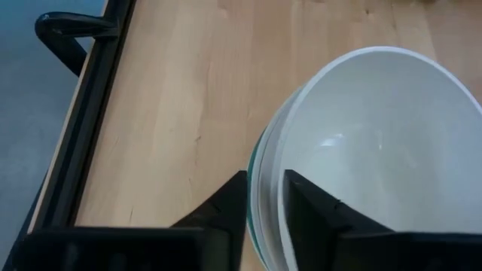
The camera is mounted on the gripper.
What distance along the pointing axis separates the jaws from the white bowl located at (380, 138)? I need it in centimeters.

In the gripper's forward direction, the gap from the tips to the white bowl located at (380, 138) measures 6.3 centimeters.

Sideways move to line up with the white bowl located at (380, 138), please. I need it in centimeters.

With respect to the gripper tips, the lateral displacement of the white bowl located at (380, 138) is 8.6 centimeters to the right.

